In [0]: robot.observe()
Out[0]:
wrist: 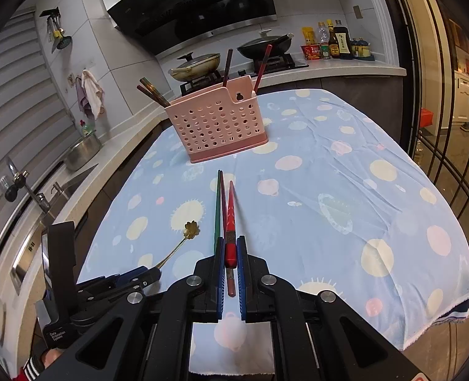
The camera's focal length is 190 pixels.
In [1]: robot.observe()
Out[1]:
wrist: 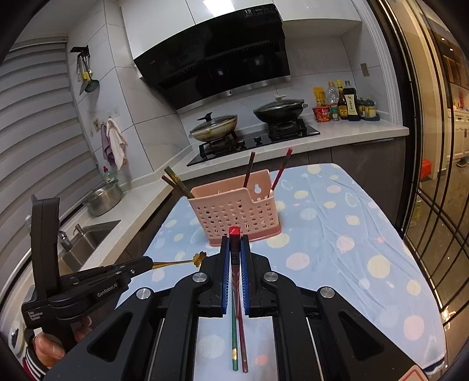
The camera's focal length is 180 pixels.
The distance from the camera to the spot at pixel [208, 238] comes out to 45 cm.
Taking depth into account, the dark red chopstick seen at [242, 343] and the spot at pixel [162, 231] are 46 cm apart.
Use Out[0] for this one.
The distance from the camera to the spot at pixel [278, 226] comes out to 24 cm.
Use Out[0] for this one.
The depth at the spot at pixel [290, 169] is 31 cm.
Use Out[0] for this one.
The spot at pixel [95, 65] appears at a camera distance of 64 cm.
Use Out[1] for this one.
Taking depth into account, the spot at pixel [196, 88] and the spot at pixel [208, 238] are 111 cm apart.
